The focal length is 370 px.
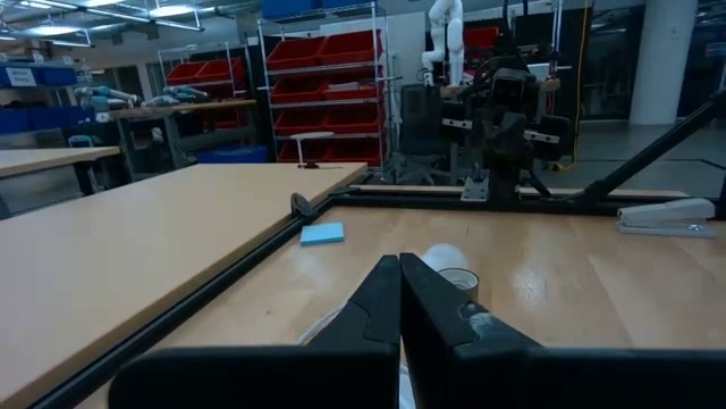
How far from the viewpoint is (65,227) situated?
768 mm

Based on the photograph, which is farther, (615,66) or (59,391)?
(615,66)

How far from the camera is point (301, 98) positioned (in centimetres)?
331.0

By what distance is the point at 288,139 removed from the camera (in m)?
3.429

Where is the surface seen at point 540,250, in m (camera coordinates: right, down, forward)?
(0.261, 0.064, 0.546)

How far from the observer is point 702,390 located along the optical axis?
0.036m

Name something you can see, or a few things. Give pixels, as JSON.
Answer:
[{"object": "lightbulb", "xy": [442, 258]}]

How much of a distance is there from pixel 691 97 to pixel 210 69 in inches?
227.29

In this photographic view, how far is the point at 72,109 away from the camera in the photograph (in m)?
3.184

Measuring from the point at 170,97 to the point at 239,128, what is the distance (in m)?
0.646

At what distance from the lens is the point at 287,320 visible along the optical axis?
0.416 metres

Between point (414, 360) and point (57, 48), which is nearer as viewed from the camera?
point (414, 360)

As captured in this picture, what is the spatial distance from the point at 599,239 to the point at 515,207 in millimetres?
159

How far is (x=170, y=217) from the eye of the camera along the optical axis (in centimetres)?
79.0

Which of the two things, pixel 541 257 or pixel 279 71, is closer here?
pixel 541 257

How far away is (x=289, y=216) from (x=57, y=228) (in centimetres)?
49.0

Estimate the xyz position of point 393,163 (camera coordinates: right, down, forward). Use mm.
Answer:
(263, -425, 3543)

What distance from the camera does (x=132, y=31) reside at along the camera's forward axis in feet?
15.999
